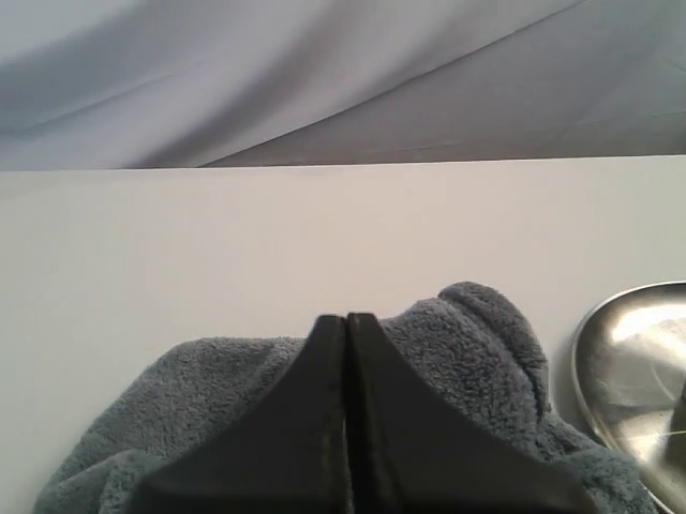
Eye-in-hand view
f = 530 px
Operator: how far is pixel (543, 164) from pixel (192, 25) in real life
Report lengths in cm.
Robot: approx 68.4 centimeters
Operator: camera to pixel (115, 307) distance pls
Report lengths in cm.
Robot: Estimated at 45.4 centimeters.
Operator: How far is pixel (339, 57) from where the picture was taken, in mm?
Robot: Somewhere near 1021 millimeters.
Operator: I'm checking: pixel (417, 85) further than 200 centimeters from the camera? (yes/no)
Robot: no
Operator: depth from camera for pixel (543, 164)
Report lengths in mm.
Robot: Depth: 670 millimeters.
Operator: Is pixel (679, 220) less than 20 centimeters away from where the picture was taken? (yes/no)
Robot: no
